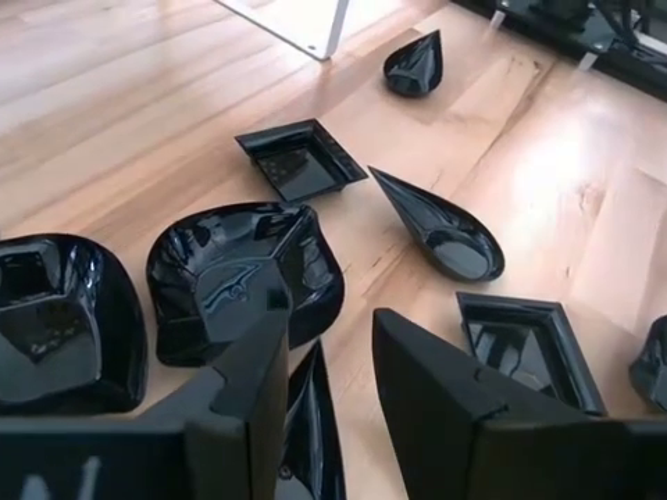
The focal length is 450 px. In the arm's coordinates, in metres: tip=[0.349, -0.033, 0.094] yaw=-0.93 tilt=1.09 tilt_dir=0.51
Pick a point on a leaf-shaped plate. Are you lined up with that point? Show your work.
Leaf-shaped plate: at (310, 415)
Spot straight below the gripper: (258, 461)
Gap right in the image: about 0.017 m
Gap up in the image: about 0.013 m
Image right, in the arm's axes = (cos(yaw), sin(yaw)) = (cos(-0.93), sin(-0.93)) = (0.598, -0.802)
Image up, in the arm's axes = (-sin(yaw), cos(yaw)) = (0.802, 0.598)
Move = gap right * image right + gap up * image up = 0.017 * (0.598, -0.802) + 0.013 * (0.802, 0.598) = (0.021, -0.006) m
New position = tip + move = (0.349, -0.033) + (0.021, -0.006) = (0.370, -0.039) m
Distance to move = sqrt(0.021^2 + (-0.006)^2) = 0.022 m
Lined up (within 0.02 m)? 0.022 >= 0.02, so no
